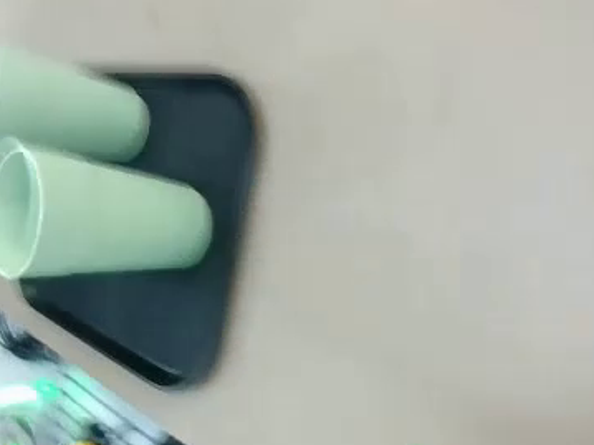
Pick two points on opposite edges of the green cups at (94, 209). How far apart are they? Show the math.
Physical span ≈ 7.9 cm
Opposite edges: (78, 273), (106, 164)
Span in the image = √((106 − 78)² + (273 − 164)²) = 113 px
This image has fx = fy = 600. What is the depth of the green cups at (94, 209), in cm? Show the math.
Depth = focal length × physical span ÷ span in the image = 600 × 7.9 ÷ 113 = 41.9 cm
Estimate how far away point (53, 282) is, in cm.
64.7
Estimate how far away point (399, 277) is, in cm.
36.1
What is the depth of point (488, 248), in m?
0.32
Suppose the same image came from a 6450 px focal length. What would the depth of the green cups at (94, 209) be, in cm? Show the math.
Depth = focal length × physical span ÷ span in the image = 6450 × 7.9 ÷ 113 = 450.9 cm
